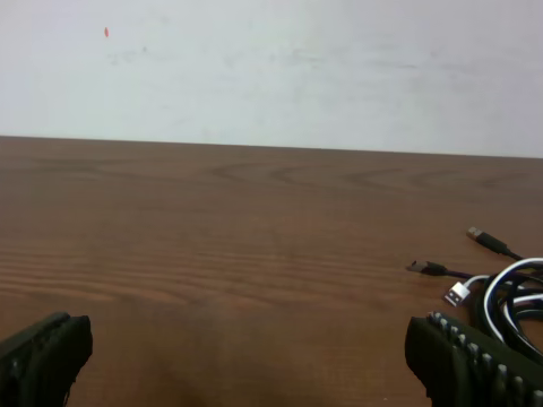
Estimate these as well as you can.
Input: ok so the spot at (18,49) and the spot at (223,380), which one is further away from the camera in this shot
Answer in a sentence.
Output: That's the spot at (18,49).
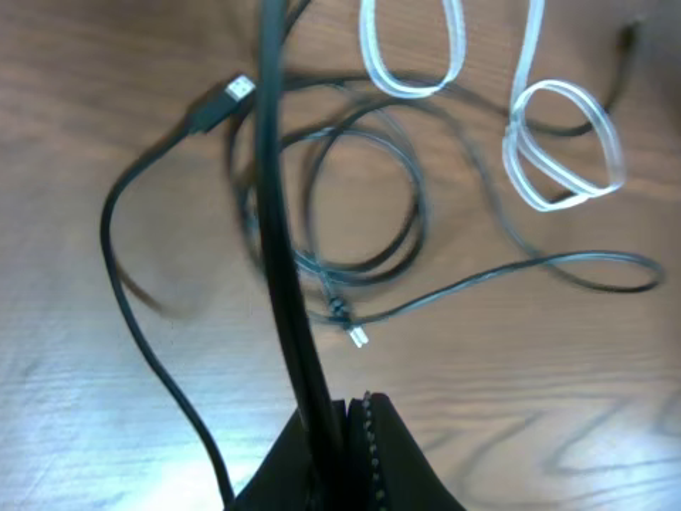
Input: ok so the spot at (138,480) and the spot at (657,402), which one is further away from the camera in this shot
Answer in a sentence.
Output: That's the spot at (657,402).
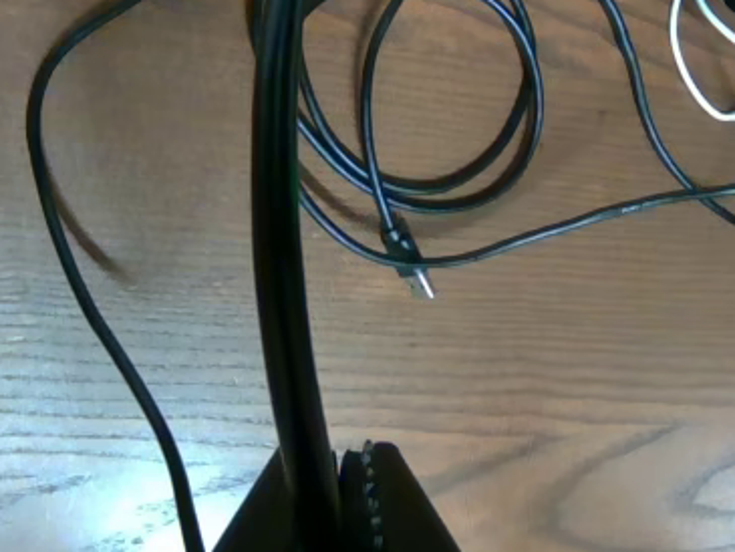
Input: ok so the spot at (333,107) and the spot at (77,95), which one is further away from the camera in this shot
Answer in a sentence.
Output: That's the spot at (333,107).
